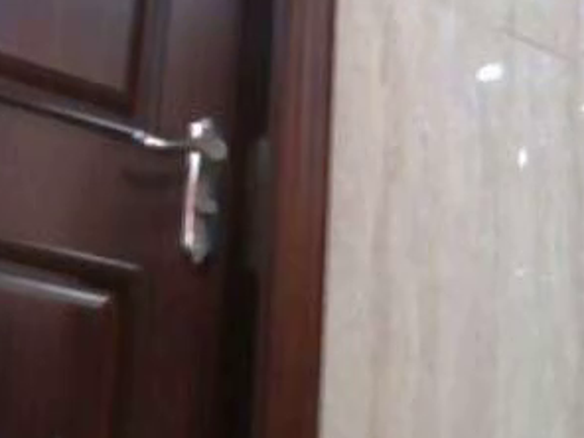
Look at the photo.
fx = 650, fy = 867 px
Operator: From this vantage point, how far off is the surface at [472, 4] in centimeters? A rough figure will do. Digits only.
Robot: 98
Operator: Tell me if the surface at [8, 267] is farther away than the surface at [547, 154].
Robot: No
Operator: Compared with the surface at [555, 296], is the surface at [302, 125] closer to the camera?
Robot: Yes
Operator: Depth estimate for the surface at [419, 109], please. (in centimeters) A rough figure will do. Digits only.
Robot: 90
